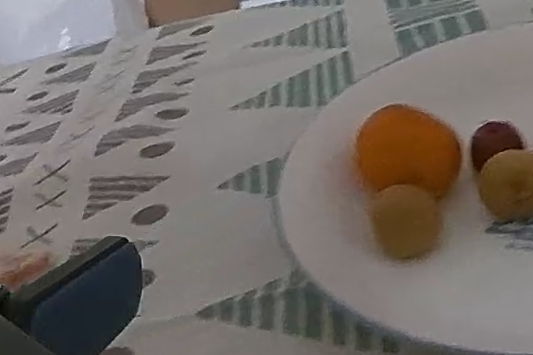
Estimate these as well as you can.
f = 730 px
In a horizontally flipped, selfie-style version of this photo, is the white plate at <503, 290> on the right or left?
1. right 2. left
2
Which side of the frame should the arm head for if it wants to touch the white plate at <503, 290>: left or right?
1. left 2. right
2
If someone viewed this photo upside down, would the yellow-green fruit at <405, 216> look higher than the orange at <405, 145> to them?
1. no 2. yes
2
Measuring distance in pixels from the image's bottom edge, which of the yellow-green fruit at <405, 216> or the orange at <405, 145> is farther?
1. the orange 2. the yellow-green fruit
1
